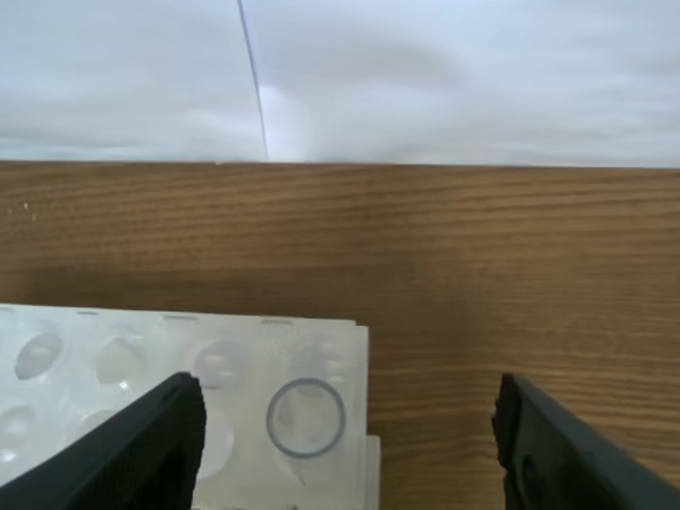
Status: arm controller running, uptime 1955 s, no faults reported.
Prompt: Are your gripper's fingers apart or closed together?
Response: My gripper's fingers are apart, with a gap between them.

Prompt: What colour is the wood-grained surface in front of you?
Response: The wood-grained surface is brown.

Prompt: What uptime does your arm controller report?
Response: 1955 s

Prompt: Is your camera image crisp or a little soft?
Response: The image is a little soft, with fine details blurred.

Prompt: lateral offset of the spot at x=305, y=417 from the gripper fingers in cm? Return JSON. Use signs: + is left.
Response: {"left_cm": 1.5}

